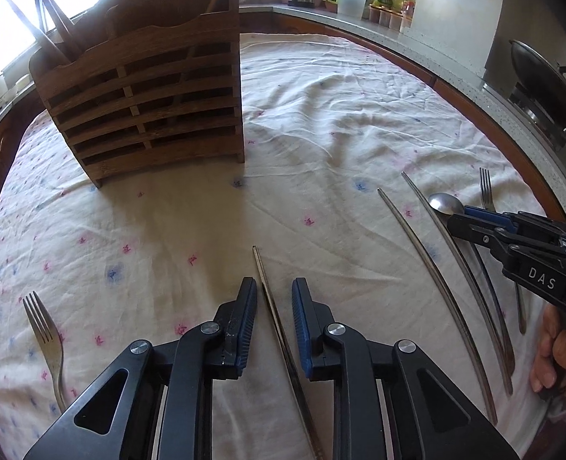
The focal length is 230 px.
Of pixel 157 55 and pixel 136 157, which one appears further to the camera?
pixel 136 157

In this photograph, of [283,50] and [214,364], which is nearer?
[214,364]

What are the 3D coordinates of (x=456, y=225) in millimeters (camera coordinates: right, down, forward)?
(136, -3, 148)

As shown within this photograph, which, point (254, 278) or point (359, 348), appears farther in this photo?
point (254, 278)

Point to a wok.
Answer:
(542,86)

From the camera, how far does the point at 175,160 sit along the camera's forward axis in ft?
0.54

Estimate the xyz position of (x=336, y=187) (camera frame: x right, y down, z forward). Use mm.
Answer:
(40, -31, 171)

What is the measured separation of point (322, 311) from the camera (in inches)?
3.75

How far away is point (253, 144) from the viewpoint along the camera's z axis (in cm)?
19.2

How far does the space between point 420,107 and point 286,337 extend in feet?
1.16

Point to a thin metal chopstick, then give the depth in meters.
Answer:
(262,269), 0.134 meters

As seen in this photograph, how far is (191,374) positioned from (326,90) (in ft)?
1.03

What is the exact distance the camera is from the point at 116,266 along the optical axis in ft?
0.41

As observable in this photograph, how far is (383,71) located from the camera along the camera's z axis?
0.34 meters

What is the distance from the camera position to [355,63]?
0.35 meters

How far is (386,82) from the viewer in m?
0.31

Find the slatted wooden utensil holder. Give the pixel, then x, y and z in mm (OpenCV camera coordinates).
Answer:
(146,105), at (-89, -82, 119)

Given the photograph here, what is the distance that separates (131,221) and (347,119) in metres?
0.23

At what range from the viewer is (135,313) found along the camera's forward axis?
0.11 meters

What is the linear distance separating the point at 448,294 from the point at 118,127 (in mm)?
258
